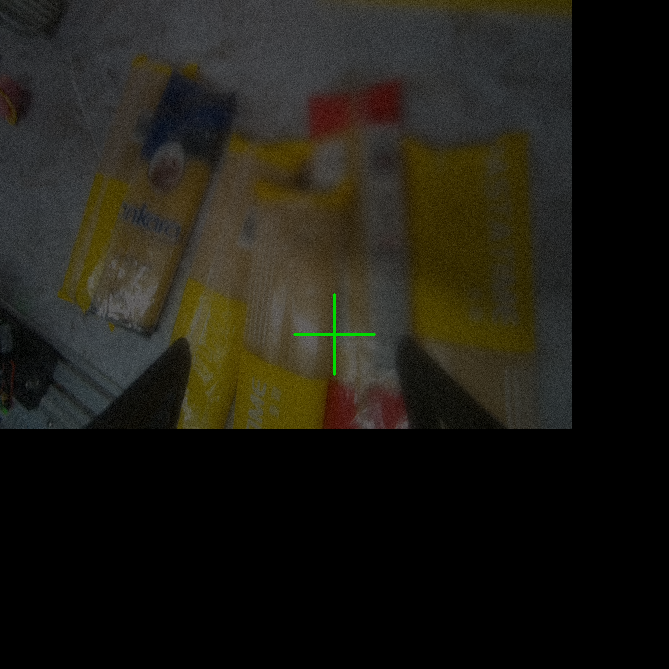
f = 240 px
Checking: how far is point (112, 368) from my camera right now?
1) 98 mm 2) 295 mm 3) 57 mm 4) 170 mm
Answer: 2
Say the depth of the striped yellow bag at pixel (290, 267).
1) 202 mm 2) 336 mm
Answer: 1
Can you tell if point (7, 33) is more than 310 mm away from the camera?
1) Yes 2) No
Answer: 1
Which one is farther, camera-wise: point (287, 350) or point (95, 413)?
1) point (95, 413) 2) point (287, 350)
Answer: 1
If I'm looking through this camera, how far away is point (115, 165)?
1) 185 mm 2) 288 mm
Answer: 2
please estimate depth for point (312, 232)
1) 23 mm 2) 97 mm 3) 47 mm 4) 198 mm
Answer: 4
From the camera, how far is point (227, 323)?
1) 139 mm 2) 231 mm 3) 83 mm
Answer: 2
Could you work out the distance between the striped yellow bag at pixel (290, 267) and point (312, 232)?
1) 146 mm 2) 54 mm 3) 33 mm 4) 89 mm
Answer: 3
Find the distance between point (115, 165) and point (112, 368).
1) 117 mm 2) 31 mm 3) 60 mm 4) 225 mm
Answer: 4
